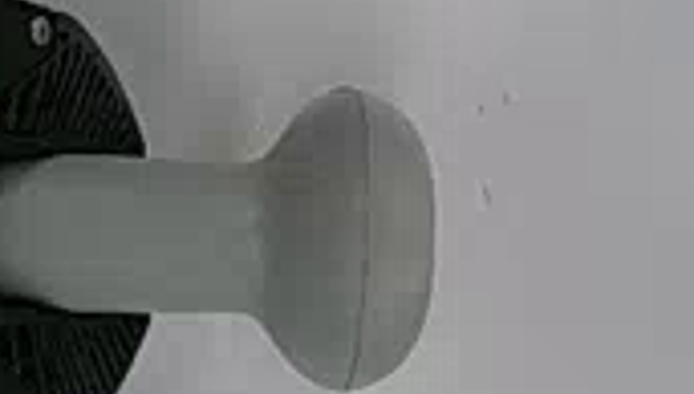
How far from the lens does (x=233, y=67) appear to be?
267 mm

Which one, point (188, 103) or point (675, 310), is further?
point (675, 310)

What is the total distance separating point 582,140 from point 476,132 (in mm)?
59

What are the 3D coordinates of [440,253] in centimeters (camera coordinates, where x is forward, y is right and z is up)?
(31.4, 3.4, -2.0)

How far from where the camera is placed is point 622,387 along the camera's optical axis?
37.3 centimetres

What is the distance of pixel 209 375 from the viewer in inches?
10.39

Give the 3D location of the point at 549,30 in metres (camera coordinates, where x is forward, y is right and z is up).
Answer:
(0.344, 0.080, 0.066)

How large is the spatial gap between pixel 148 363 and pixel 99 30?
0.304ft

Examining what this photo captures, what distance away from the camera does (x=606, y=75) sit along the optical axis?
0.36 meters

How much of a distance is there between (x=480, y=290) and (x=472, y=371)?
30mm

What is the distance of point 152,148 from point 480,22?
13.5 cm

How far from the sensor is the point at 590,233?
1.180 ft

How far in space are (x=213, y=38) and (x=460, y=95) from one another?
0.319 feet

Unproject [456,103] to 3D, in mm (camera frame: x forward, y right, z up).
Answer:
(317, 40, 34)

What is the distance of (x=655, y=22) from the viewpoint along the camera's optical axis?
15.00 inches

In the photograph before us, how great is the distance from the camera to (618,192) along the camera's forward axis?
370 mm

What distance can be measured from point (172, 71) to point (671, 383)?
0.888ft

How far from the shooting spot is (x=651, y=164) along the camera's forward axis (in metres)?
0.38

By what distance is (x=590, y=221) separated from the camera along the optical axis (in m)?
0.36
